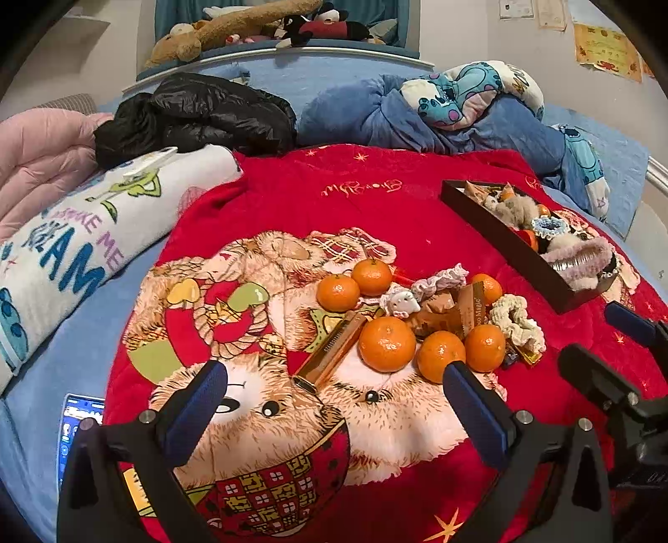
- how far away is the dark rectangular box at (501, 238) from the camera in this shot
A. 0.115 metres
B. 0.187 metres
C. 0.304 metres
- C
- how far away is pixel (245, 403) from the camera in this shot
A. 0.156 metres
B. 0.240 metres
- A
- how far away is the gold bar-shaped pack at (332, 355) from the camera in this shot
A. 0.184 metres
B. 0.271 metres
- A
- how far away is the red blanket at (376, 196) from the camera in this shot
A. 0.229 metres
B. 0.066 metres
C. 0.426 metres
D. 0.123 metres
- C
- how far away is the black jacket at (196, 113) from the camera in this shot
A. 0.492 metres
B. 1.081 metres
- A
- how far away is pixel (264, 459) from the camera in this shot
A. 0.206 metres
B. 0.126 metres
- B
